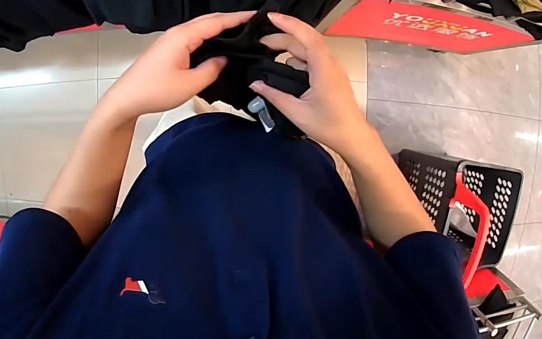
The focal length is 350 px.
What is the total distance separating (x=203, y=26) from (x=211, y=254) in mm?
202

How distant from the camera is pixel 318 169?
45.3 cm

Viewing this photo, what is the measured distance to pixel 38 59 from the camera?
50.36 inches

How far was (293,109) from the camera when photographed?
1.082 feet

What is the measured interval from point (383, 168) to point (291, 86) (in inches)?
5.27

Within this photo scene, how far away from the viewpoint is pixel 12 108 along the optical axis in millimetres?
1313

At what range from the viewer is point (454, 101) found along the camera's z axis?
1476 mm

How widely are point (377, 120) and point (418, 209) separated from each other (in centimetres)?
116.0

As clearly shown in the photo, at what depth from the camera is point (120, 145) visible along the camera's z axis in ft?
1.10

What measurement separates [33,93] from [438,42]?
6.262 ft

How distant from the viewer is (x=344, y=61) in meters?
1.39

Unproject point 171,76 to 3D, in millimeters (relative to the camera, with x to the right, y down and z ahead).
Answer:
(-87, -84, 293)

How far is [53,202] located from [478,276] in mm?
1232

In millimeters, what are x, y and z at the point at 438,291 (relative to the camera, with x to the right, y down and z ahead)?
(159, 108, 277)

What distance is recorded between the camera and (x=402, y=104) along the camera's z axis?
147.6 centimetres

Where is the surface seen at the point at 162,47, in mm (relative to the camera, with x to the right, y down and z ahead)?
(-94, -110, 286)

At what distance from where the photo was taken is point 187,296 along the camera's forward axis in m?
0.24
